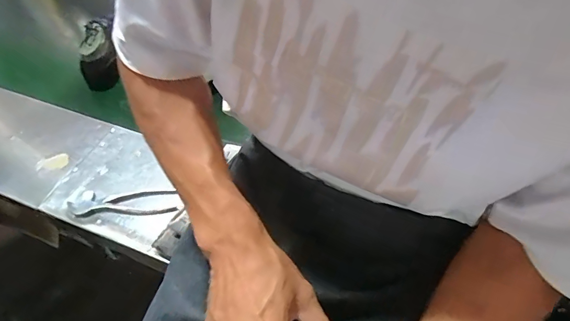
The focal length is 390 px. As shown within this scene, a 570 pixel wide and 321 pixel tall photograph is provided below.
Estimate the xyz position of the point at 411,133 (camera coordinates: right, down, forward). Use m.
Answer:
(0.100, -0.021, 0.306)

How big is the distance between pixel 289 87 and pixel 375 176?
108mm

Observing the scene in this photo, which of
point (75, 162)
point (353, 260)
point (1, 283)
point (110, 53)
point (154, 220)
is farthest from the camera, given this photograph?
point (1, 283)

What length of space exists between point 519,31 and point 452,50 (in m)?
0.04

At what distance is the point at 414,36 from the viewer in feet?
0.82

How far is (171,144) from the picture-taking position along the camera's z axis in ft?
1.24

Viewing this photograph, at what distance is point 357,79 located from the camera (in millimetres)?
286

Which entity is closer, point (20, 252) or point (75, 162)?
point (75, 162)

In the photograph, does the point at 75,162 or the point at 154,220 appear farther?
the point at 75,162

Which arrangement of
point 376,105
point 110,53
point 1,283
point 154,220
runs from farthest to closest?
point 1,283 > point 110,53 > point 154,220 > point 376,105

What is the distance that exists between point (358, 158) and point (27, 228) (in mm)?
1349

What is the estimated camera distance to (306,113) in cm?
33.8

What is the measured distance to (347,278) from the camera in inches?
17.61

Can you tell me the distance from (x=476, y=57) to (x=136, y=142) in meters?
0.71

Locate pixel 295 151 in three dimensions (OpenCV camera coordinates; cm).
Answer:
(1.0, -0.9, 36.8)

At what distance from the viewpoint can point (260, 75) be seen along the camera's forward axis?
34.6cm

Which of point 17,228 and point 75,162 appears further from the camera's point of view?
point 17,228

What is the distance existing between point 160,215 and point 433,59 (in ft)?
1.79

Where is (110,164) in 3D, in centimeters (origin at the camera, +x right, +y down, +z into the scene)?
(-34.6, 0.9, 76.7)

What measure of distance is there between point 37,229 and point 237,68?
50.22 inches

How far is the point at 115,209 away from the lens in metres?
0.70

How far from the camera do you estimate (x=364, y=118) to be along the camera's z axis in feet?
1.02

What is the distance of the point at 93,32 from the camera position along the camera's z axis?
93.3 cm
